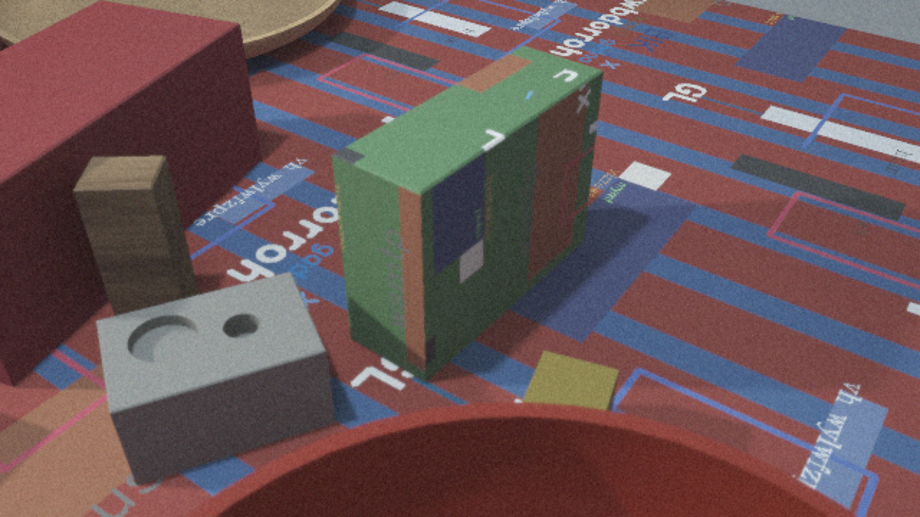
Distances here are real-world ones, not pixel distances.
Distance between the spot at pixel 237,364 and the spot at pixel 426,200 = 3.2 inches
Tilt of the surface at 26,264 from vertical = 0°
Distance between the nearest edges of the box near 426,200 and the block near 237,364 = 0.7 inches
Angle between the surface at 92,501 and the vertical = 90°
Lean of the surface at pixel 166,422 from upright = 0°
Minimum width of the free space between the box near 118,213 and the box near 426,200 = 2.6 inches
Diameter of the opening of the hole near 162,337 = 0.9 inches
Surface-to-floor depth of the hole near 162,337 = 0.2 inches
